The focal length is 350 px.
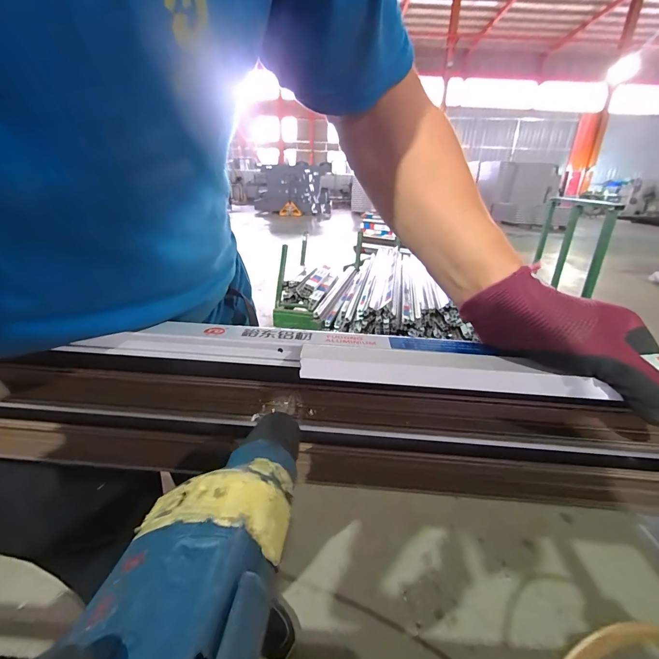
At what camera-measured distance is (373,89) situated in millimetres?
286

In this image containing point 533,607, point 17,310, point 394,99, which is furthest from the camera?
point 533,607

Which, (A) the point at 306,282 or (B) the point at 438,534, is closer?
(B) the point at 438,534

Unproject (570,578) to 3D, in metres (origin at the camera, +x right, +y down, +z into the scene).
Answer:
(0.764, 0.787, 1.095)

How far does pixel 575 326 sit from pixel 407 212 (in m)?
0.16

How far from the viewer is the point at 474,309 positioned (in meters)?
0.29

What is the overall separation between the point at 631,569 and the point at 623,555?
38 mm

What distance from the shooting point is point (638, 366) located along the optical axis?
236 millimetres

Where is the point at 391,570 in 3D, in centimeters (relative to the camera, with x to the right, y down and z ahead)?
(19.7, 77.1, 110.5)

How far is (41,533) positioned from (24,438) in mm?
169

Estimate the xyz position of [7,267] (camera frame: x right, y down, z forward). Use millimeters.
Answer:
(-163, -31, 175)

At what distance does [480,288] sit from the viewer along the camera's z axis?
11.00 inches

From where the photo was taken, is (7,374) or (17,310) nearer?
(17,310)

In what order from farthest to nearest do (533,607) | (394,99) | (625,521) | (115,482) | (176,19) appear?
(625,521), (533,607), (115,482), (394,99), (176,19)

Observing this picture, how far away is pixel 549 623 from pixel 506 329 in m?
1.20

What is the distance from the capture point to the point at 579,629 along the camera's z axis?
38.36 inches

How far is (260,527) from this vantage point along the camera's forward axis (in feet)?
0.54

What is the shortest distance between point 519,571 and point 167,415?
1.28 m

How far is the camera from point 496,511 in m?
1.26

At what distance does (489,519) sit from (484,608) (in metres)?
0.29

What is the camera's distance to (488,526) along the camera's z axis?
121.9 centimetres

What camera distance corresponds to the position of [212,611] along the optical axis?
127mm

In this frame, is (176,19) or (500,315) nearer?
(176,19)
